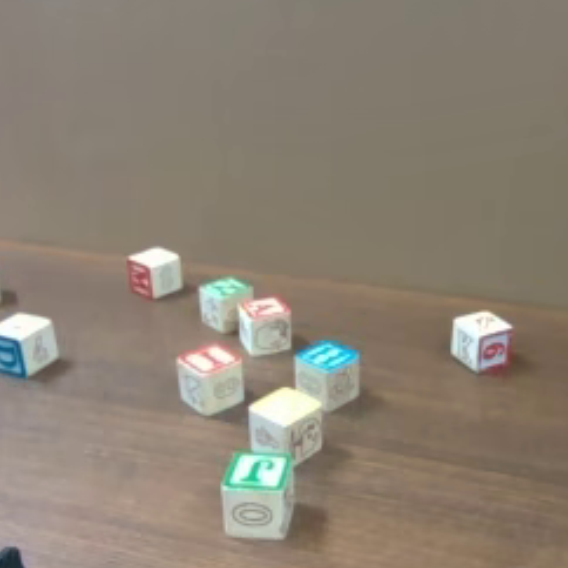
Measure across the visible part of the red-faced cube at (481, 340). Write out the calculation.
Actual size ≈ 4.0 cm
Opposite edges: (481, 313), (481, 372)
Apparent size = 372 - 313 = 59 px
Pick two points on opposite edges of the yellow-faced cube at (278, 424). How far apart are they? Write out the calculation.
Actual size ≈ 3.8 cm
Opposite edges: (249, 423), (319, 427)
Apparent size = √((319 - 249)² + (427 - 423)²) = 70 px
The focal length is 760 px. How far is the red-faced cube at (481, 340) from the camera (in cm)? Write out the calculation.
Distance = focal length · actual size / apparent size = 760 · 4.0 / 59 = 51.5 cm
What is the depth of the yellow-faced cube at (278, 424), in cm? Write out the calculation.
Distance = focal length · actual size / apparent size = 760 · 3.8 / 70 = 41.3 cm
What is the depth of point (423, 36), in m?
0.56
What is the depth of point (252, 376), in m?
0.51
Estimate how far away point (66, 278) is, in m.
0.65
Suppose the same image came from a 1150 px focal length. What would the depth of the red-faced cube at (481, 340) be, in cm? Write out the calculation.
Distance = focal length · actual size / apparent size = 1150 · 4.0 / 59 = 78.0 cm
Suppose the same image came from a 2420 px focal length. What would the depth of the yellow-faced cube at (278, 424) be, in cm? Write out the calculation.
Distance = focal length · actual size / apparent size = 2420 · 3.8 / 70 = 131.4 cm
